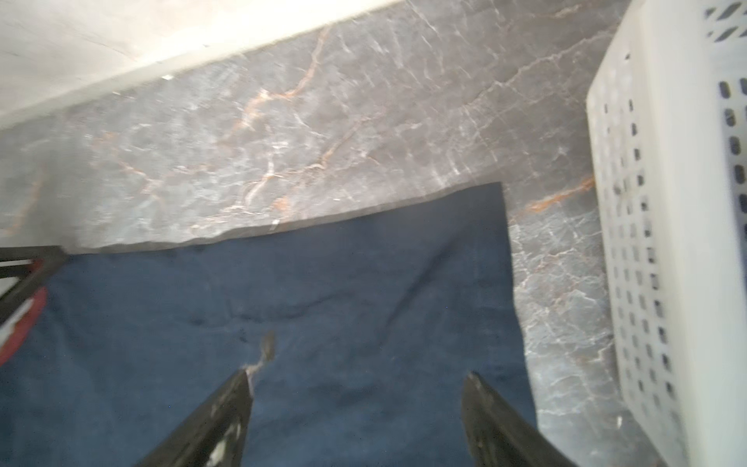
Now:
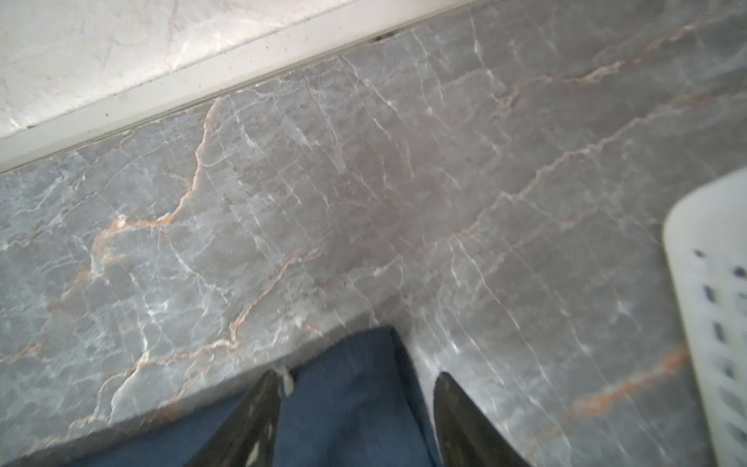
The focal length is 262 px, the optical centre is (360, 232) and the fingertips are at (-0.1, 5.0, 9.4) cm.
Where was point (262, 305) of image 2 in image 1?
[343, 144]
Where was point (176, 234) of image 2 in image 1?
[296, 102]
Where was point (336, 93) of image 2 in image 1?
[401, 22]
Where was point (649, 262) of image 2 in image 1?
[581, 124]
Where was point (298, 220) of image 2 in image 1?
[370, 96]
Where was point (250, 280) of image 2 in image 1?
[337, 130]
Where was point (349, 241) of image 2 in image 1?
[399, 108]
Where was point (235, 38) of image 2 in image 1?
out of view
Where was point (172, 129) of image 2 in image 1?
[300, 41]
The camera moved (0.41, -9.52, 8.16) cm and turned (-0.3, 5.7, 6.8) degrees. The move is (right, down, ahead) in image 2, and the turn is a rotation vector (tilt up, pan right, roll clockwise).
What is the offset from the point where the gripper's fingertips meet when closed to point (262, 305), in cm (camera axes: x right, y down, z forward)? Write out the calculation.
In image 1: (343, 144)
Lens distortion: small, but non-square pixels can throw off triangulation
Depth by eye ≈ 12.3 cm
Right of the camera ≈ -4.6 cm
Down from the camera ≈ 3.2 cm
Offset = (right, down, depth) − fingertips = (-4.6, 3.2, 12.3) − (-0.1, 5.0, 9.4) = (-4.5, -1.8, 2.9) cm
Between the fingers? no
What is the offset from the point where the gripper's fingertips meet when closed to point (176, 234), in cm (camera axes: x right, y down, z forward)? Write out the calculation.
In image 1: (296, 102)
Lens distortion: small, but non-square pixels can throw off triangulation
Depth by eye ≈ 12.9 cm
Right of the camera = (x − centre x) × depth ÷ focal length = (176 − 360) × 12.9 ÷ 262 = -9.1 cm
Down from the camera = (y − centre y) × depth ÷ focal length = (234 − 232) × 12.9 ÷ 262 = 0.1 cm
Offset = (right, down, depth) − fingertips = (-9.1, 0.1, 12.9) − (-0.1, 5.0, 9.4) = (-9.0, -4.9, 3.5) cm
Between the fingers? no
